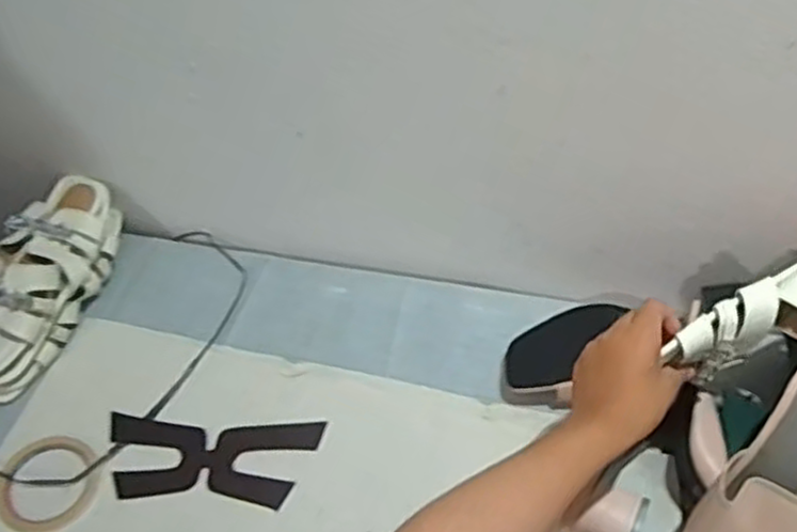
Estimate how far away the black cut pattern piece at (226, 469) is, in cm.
77.6
